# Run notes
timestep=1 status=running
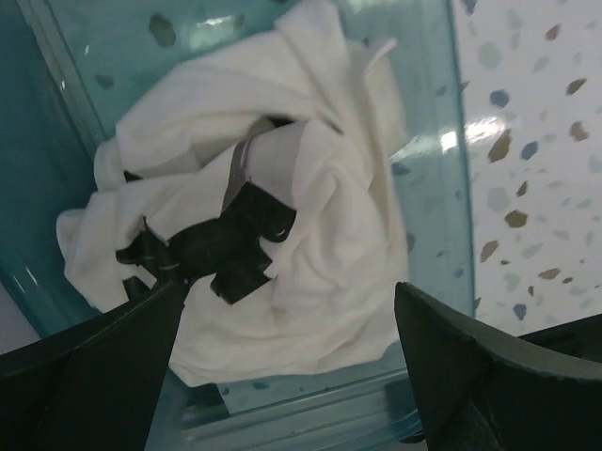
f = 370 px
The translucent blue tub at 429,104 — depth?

Looks like 0.262 m.

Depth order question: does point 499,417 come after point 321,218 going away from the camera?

no

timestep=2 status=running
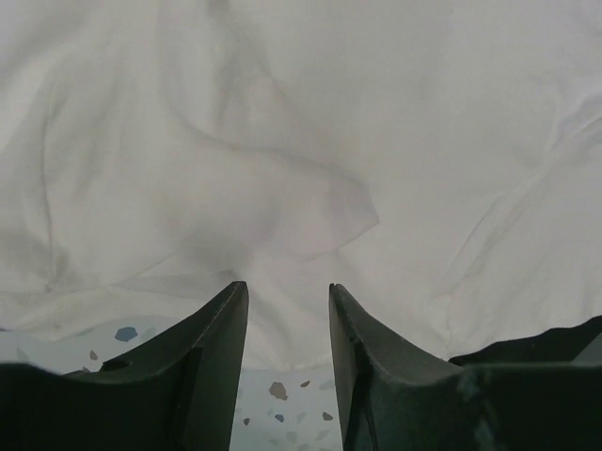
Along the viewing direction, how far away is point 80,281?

Depth: 0.236 m.

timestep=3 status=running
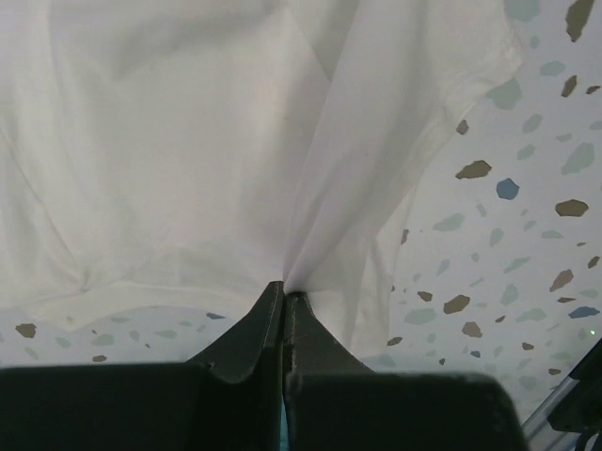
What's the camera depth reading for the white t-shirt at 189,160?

The camera is 0.206 m from the white t-shirt at 189,160.

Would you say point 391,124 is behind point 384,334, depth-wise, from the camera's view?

no

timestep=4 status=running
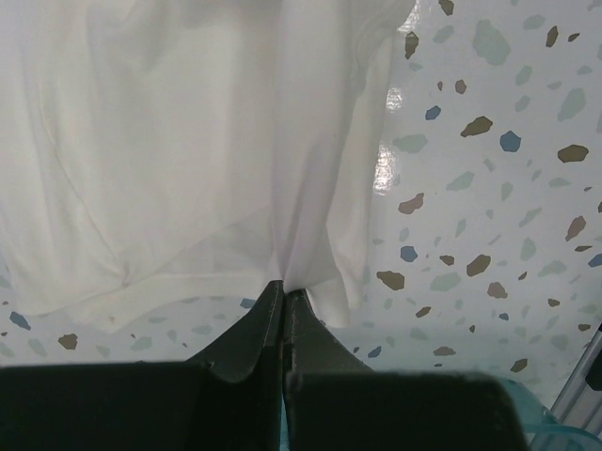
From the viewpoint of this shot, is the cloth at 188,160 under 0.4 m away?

yes

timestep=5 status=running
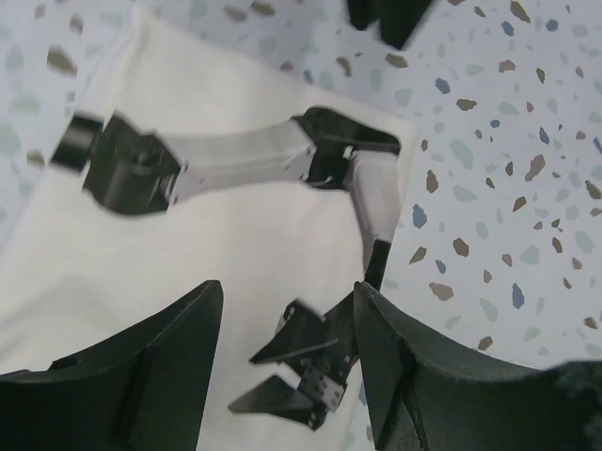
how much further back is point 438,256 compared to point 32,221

0.050 m, approximately.

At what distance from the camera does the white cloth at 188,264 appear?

Approximately 0.248 m.

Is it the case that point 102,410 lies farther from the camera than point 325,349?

no

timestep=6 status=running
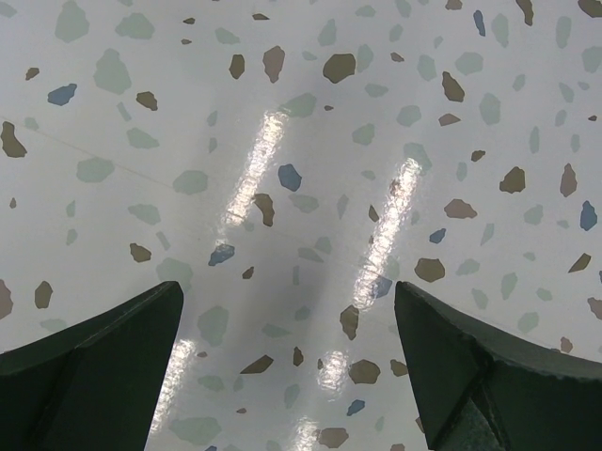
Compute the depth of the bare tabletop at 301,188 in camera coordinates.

Roughly 0.207 m.

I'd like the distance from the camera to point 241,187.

I'd estimate 0.203 m.

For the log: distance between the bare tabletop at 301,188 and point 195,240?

Looks like 0.065 m.

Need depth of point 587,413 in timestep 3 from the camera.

Its depth is about 0.342 m.

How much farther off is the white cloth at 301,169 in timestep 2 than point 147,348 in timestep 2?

By about 0.139 m.

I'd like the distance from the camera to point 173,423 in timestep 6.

About 0.195 m.

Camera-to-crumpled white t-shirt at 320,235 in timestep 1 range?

It's 0.224 m away.

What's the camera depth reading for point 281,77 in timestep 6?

The depth is 0.207 m.

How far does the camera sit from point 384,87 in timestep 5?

Estimated at 0.304 m.

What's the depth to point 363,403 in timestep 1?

Maybe 0.365 m.

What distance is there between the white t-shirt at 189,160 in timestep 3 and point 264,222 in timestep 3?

I get 0.058 m.

